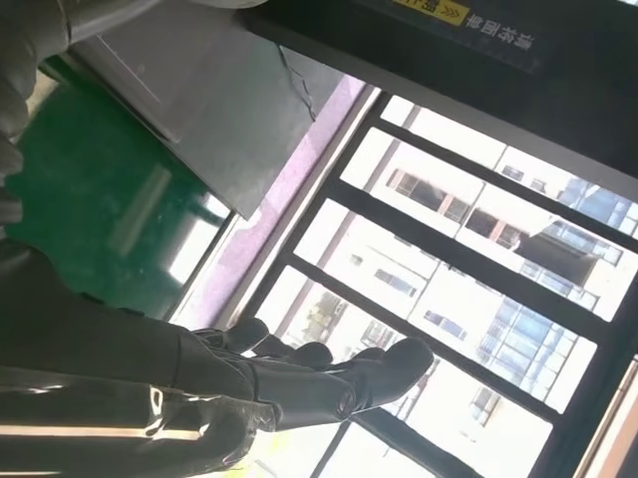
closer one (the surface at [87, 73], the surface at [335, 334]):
The surface at [87, 73].
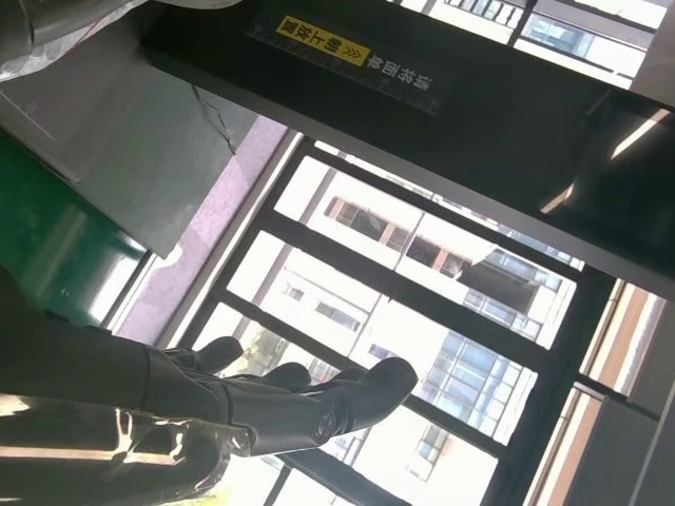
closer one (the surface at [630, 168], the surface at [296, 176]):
The surface at [630, 168].
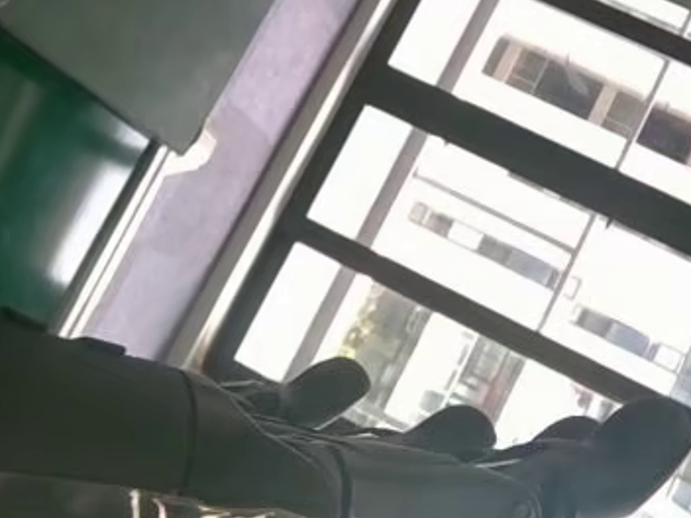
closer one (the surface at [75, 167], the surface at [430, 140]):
The surface at [75, 167].
